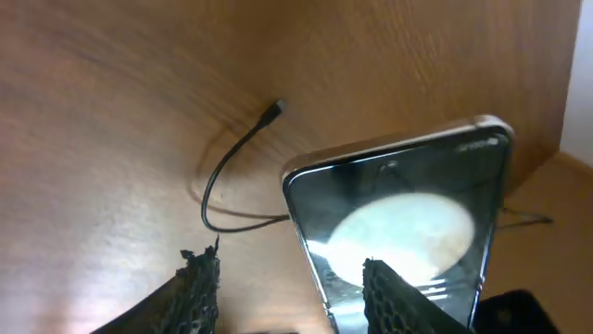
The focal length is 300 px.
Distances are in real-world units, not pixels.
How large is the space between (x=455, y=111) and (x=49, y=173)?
460 mm

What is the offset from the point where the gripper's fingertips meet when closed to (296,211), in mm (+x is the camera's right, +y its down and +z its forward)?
(1, -19, 6)

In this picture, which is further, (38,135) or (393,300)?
(38,135)

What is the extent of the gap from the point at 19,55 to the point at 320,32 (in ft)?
0.651

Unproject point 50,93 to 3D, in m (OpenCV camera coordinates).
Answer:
(-0.153, -0.046, 0.184)

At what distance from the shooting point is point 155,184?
259 millimetres

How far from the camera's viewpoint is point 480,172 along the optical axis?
94 mm

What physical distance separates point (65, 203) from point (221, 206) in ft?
0.431

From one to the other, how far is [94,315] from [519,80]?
0.647 meters

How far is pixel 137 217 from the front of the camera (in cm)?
27.1

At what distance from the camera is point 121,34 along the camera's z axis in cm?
18.4

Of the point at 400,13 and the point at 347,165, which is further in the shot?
the point at 400,13

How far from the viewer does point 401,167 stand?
0.093 meters

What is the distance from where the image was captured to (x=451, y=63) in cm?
35.6

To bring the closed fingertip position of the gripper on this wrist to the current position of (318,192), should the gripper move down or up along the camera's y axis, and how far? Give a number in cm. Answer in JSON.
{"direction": "up", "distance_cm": 2.6}

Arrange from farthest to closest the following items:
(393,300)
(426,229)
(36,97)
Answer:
1. (36,97)
2. (426,229)
3. (393,300)

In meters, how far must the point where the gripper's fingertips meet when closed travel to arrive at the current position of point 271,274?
0.375

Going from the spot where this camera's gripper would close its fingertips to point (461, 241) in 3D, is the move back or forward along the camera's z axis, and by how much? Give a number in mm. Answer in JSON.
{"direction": "forward", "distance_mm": 18}

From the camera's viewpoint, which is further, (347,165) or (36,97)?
(36,97)

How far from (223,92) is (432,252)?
189mm

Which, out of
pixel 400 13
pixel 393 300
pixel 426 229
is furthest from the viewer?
pixel 400 13

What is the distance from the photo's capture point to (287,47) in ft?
0.797

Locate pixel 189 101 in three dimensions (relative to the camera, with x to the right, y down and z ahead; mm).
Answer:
(-82, -51, 230)

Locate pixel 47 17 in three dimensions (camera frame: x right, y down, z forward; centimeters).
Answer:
(-13.7, -8.3, 16.4)

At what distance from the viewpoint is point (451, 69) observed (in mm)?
361

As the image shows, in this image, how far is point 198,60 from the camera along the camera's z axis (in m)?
0.216

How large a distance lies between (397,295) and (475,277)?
7.5 cm
